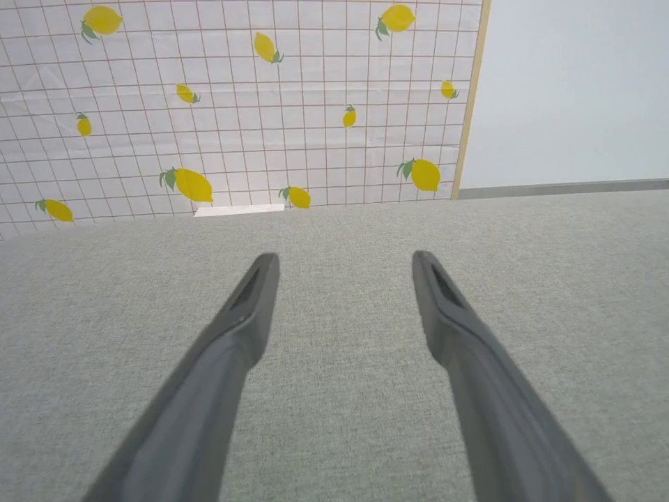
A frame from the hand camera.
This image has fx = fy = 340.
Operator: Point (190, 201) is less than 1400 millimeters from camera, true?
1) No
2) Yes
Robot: 2
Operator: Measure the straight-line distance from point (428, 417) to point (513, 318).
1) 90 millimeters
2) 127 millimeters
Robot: 1
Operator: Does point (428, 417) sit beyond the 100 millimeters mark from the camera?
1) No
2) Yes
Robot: 2
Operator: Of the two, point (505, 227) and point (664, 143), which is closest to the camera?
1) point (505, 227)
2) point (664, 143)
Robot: 1
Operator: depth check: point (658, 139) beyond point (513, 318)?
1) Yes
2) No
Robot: 1
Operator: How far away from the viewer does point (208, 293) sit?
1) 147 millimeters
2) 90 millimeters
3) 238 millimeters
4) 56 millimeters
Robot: 3
